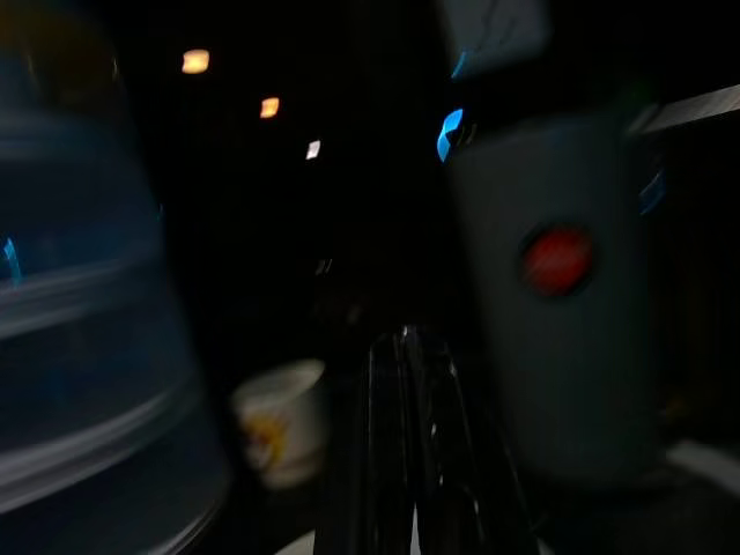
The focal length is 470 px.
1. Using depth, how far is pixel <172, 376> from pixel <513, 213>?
0.305 m
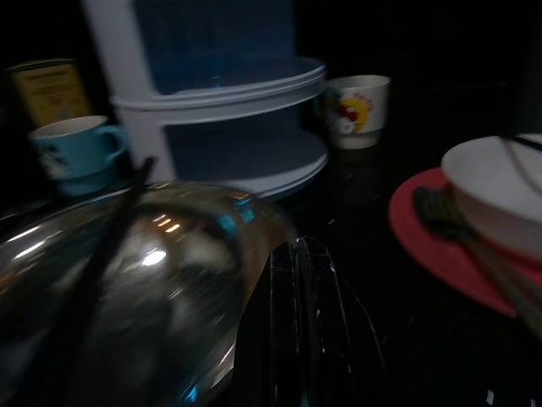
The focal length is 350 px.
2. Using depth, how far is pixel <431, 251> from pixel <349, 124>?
0.241 m
